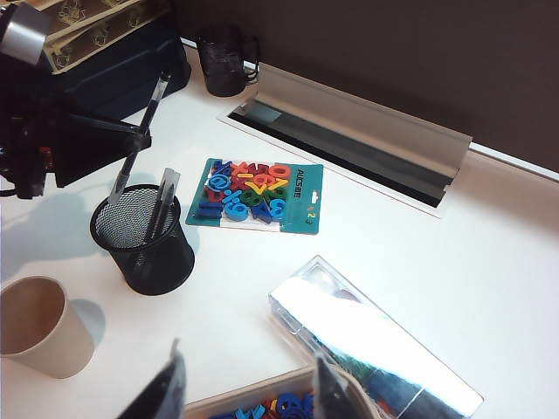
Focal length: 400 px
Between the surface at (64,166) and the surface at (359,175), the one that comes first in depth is the surface at (64,166).
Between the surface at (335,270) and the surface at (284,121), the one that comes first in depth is the surface at (335,270).
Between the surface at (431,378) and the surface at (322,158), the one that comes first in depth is the surface at (431,378).
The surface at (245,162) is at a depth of twenty-three inches.
